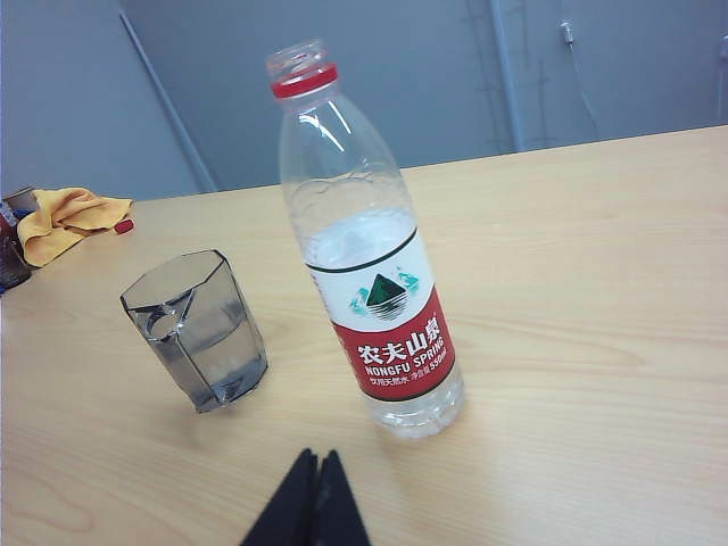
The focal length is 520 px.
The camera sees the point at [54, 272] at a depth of 0.86 meters.
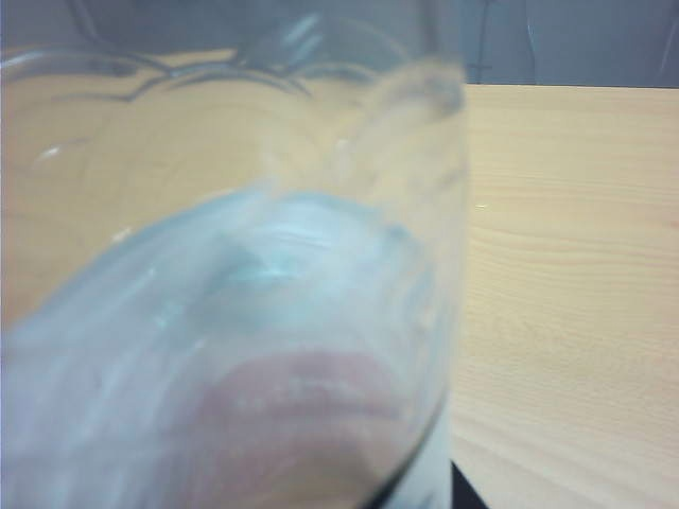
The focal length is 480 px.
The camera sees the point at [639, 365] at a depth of 0.20 meters.
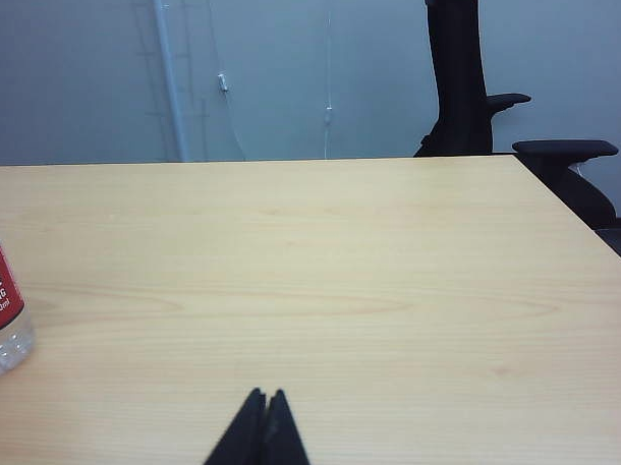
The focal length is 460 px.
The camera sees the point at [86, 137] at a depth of 1.95 meters.
